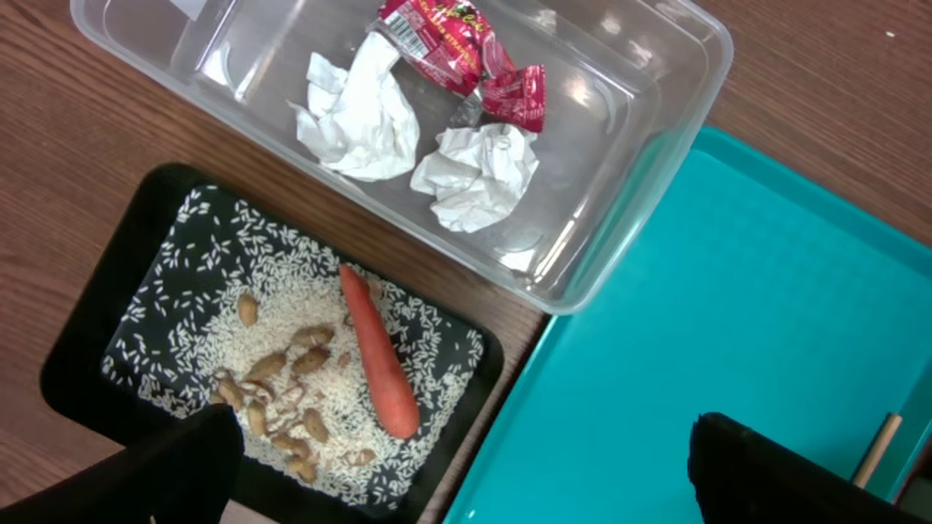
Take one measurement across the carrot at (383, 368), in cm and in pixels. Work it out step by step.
Physical size ~ 12.6 cm
Endpoints: (349, 267), (406, 437)
Size in pixels = sqrt((406 - 349)**2 + (437 - 267)**2) = 179 px
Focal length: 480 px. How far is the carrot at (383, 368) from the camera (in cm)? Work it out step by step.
Depth = focal length * physical size / size in pixels = 480 * 12.6 / 179 = 33.8 cm
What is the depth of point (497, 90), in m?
0.307
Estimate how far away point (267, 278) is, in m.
0.347
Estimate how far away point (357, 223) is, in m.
0.352
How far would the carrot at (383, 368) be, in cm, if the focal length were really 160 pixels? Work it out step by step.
Depth = focal length * physical size / size in pixels = 160 * 12.6 / 179 = 11.3 cm
